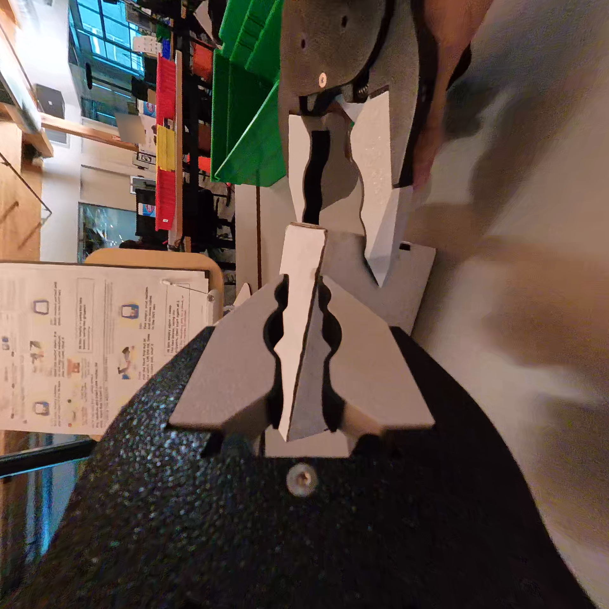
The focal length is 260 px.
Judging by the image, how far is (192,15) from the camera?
8.115 feet

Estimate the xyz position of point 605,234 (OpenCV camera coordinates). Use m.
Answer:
(0.147, -0.034, 0.125)

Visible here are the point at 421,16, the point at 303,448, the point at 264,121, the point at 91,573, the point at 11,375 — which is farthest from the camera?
the point at 11,375

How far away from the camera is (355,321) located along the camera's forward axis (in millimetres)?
99

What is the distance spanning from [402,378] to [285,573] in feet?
0.172

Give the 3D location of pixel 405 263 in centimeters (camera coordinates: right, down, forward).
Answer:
(7.2, -3.0, 18.3)

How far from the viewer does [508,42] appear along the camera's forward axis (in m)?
0.160

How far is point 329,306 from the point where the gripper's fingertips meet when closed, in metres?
0.049

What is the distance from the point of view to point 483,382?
17.0 centimetres

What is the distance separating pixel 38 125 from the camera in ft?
14.891

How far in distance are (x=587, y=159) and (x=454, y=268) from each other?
82 mm

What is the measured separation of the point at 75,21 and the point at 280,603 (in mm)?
8346

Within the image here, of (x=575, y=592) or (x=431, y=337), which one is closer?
(x=575, y=592)

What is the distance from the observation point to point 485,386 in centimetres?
16.9

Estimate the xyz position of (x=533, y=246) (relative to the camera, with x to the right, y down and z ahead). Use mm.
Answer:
(133, -34, 148)

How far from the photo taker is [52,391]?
0.443 metres

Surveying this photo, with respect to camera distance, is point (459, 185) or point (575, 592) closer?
point (575, 592)

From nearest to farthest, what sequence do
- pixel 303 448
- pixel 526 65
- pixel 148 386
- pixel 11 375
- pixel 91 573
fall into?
pixel 91 573
pixel 148 386
pixel 526 65
pixel 303 448
pixel 11 375

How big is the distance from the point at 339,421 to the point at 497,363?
5.70 inches

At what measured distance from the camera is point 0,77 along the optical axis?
337.9 centimetres

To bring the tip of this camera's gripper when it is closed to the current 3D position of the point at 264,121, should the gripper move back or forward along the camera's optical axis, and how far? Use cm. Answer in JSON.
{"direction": "forward", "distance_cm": 10.8}

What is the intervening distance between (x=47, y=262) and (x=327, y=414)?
1.907 feet

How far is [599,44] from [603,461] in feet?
0.676

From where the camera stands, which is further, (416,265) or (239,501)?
(416,265)

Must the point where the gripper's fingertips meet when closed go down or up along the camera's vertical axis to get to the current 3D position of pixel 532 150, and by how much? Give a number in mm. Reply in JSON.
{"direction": "up", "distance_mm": 76}

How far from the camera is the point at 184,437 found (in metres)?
0.061

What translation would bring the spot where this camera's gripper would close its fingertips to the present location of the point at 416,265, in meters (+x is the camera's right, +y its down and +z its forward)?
(0.083, -0.014, 0.037)
